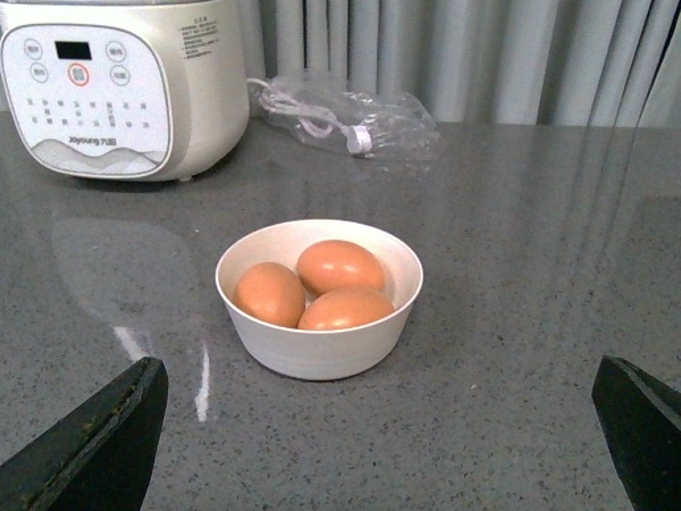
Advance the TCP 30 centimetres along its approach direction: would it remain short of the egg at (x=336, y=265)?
nope
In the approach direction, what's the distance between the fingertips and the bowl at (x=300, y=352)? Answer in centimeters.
The axial distance from the jaws to the bowl at (x=300, y=352) is 12.9 centimetres.
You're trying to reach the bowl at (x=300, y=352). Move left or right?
To reach the bowl at (x=300, y=352), the hand has to go left.
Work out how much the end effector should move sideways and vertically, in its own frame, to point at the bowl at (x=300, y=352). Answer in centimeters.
The alignment correction needed for the bowl at (x=300, y=352) in the gripper's frame is 2.2 centimetres left and 10.6 centimetres down.
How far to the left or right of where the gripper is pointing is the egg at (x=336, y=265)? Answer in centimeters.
Lining my fingers up with the egg at (x=336, y=265) takes a sideways move of 0.3 centimetres left.
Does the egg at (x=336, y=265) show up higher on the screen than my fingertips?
Yep.
